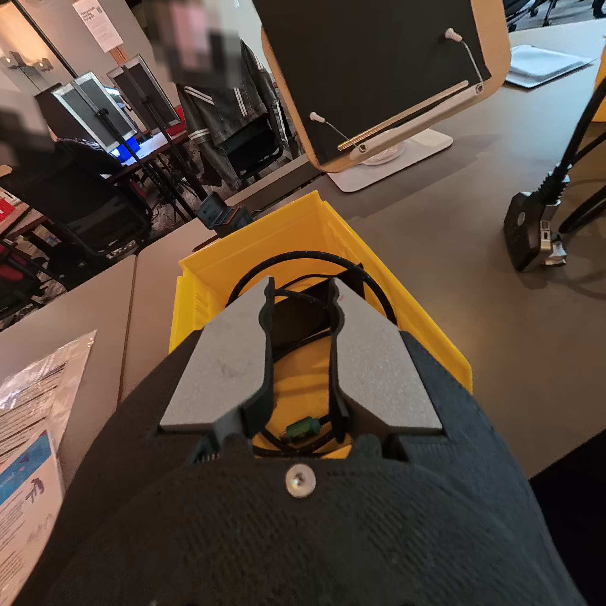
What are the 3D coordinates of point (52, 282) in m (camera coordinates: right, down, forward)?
(-2.695, -0.215, 2.733)

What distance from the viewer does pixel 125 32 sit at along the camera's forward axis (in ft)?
14.64

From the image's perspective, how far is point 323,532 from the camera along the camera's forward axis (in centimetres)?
4.3

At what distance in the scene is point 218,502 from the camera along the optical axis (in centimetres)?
4.7

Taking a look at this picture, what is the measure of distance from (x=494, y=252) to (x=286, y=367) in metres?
0.28

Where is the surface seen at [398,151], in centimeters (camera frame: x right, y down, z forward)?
(19.3, -30.6, 51.3)

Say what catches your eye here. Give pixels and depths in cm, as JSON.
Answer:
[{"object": "yellow bin", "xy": [436, 341], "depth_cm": 16.7}, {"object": "green-bodied plug", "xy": [300, 432], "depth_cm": 23.8}]

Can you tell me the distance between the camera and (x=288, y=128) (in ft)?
7.17

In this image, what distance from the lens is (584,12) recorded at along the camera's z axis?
2.41m

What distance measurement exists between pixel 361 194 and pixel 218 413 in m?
0.50

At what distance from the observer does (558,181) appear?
0.766 ft

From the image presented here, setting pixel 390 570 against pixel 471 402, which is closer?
pixel 390 570

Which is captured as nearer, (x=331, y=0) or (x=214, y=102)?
(x=331, y=0)

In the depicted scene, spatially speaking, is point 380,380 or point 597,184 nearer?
point 380,380

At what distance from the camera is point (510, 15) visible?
195.5 cm

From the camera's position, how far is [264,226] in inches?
13.69

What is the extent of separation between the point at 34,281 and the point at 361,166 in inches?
97.71

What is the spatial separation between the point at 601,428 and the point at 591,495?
47 mm
